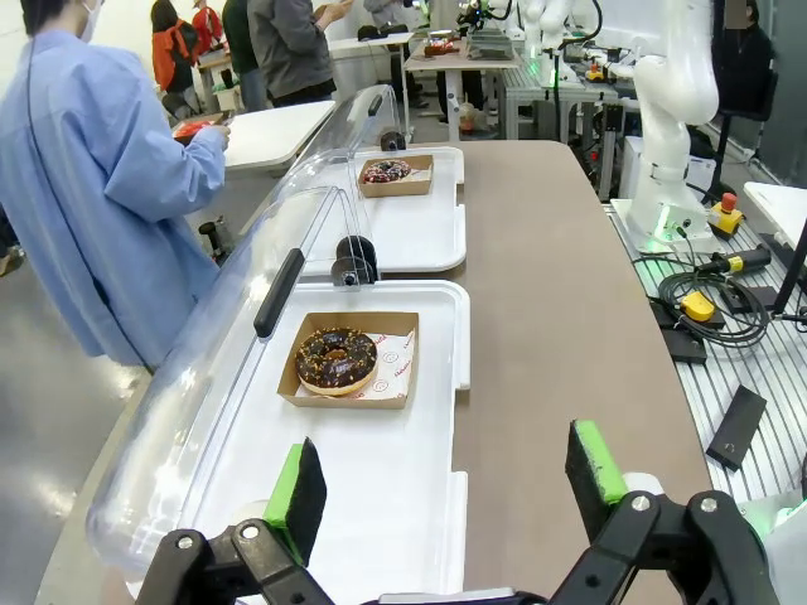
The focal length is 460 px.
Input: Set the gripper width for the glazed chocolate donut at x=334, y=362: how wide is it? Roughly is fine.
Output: Approximately 88 millimetres
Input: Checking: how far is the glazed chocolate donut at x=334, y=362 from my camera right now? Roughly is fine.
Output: Approximately 498 millimetres
